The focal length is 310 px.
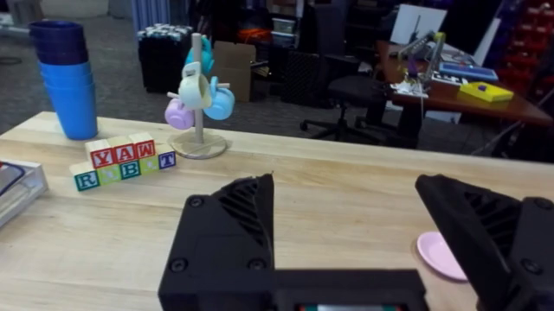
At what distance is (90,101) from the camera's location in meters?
0.558

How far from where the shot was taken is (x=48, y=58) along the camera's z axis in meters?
0.502

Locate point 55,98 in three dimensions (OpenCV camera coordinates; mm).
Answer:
(-367, -102, 529)

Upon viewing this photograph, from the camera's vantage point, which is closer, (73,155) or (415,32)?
(73,155)

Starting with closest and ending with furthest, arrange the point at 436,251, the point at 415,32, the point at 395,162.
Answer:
the point at 436,251 < the point at 395,162 < the point at 415,32

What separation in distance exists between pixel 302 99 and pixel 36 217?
96.60 inches

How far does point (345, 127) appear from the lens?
212.0cm

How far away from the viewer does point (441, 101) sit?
1248mm

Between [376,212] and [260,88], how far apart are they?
8.438 feet

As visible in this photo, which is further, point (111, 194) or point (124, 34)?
point (124, 34)

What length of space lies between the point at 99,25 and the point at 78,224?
15.827ft

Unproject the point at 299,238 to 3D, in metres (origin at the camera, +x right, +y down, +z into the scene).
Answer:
(0.030, 0.093, 0.369)

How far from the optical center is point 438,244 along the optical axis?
0.362 meters

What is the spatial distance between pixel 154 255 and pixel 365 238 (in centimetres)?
24.0

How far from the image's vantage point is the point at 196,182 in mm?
452

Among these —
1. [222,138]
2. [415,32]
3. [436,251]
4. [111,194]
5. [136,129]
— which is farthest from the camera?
[415,32]

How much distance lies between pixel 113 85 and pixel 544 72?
3172 mm

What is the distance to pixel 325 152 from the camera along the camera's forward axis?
505 millimetres

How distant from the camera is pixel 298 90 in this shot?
2.677 metres

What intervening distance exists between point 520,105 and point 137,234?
145.9 cm

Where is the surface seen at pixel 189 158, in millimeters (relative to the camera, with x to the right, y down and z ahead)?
(-136, -1, 502)

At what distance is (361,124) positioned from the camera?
2.229 metres

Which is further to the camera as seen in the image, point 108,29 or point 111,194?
point 108,29
